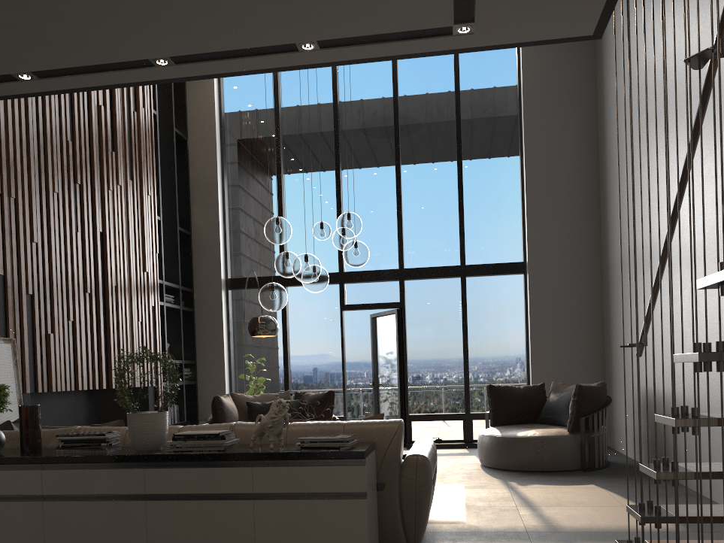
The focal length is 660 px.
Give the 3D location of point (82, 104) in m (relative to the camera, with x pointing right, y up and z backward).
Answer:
(-2.74, 1.61, -6.83)

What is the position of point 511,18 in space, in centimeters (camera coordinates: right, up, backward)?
(67, 112, -318)

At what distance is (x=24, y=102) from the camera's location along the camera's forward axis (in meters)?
5.96

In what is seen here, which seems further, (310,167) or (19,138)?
(310,167)

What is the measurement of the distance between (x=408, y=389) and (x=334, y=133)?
378 cm

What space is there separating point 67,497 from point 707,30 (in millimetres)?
5419

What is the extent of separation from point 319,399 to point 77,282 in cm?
284

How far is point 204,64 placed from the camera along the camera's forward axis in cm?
351

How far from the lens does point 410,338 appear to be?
366 inches

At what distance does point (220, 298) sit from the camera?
9.51 meters

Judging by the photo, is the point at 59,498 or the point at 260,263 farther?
the point at 260,263

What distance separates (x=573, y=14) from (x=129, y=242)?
5629 millimetres

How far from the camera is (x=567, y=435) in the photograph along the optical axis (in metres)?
6.49

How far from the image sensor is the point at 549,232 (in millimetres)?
8966

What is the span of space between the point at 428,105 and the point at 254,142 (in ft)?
8.41

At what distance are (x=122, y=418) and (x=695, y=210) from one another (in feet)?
20.2

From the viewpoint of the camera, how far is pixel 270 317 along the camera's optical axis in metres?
6.79

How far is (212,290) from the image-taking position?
31.3 ft

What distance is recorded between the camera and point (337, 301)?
953cm

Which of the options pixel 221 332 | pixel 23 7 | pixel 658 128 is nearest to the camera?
pixel 23 7

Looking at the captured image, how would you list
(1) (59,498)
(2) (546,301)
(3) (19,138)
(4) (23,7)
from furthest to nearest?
(2) (546,301), (3) (19,138), (1) (59,498), (4) (23,7)

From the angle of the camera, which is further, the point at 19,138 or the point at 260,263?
the point at 260,263

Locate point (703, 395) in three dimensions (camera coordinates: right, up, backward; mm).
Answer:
(2708, -977, -5117)
